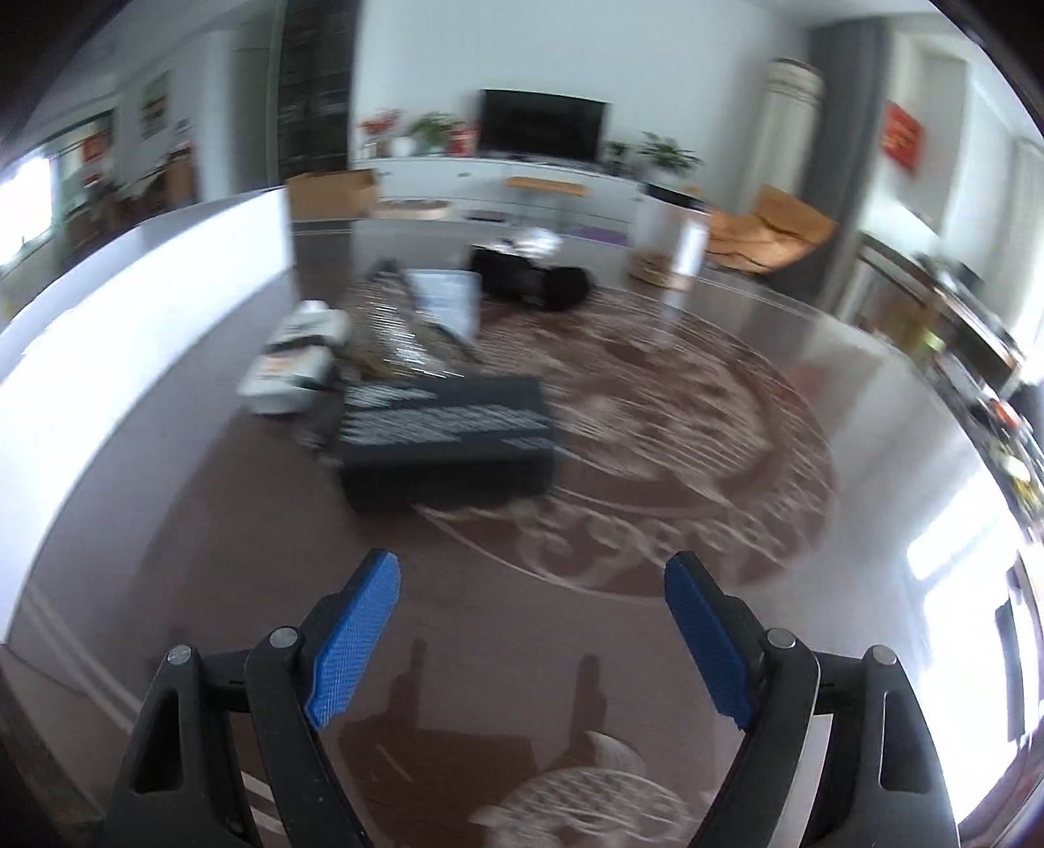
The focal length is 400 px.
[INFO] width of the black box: 0.07 m
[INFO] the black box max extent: 0.10 m
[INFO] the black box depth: 0.18 m
